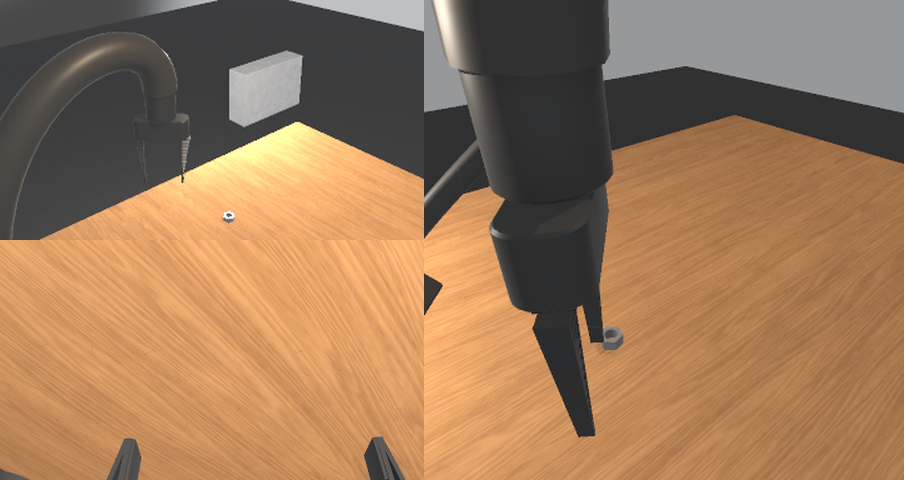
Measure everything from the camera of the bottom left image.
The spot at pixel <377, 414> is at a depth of 28.6 centimetres.
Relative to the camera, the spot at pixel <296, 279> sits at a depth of 20.7 centimetres.
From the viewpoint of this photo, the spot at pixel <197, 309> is 22.7 centimetres away.
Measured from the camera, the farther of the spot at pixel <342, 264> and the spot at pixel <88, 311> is the spot at pixel <88, 311>.
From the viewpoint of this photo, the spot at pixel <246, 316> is 22.8 centimetres away.
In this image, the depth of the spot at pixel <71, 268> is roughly 20.9 centimetres.
